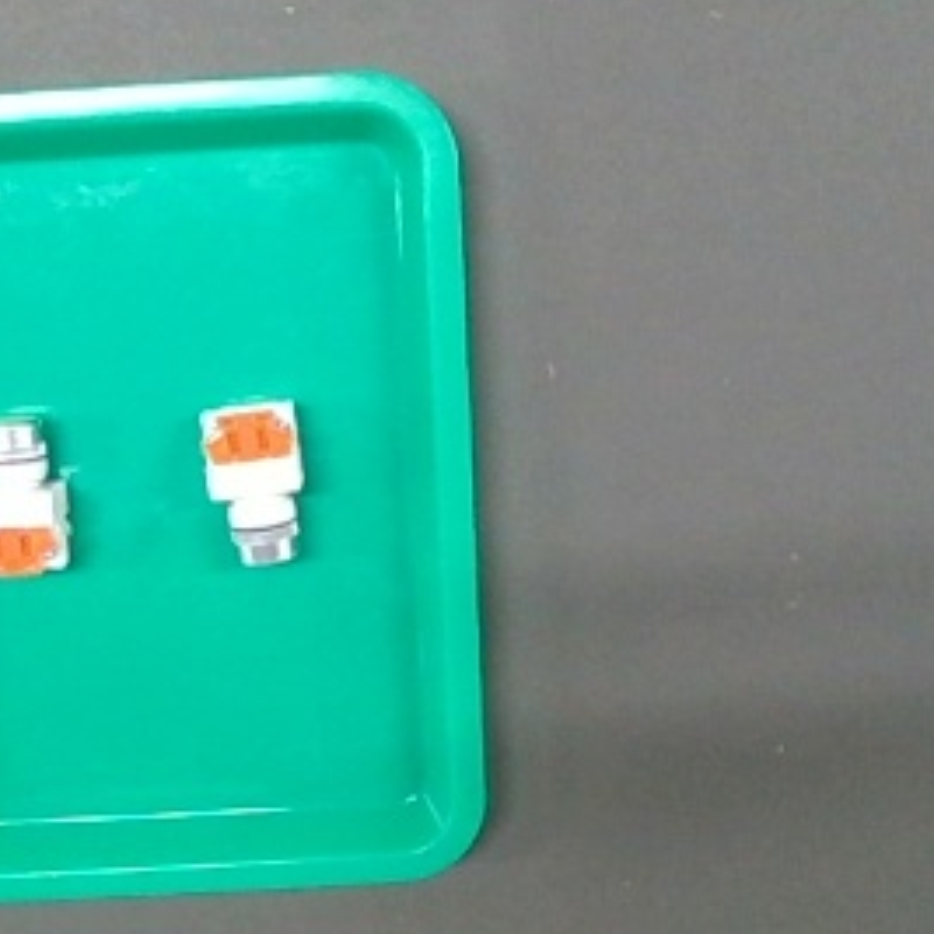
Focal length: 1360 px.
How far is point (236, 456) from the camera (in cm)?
53.9
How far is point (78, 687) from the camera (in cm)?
59.1
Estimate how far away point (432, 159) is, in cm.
51.3
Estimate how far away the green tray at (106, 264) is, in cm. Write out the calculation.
Real size ≈ 33.1 cm
Edge pixels: (111, 88), (160, 891)
Size in the image = √((160 - 111)² + (891 - 88)²) = 804 px
Depth = focal length × real size / size in the image = 1360 × 33.1 / 804 = 56.0 cm
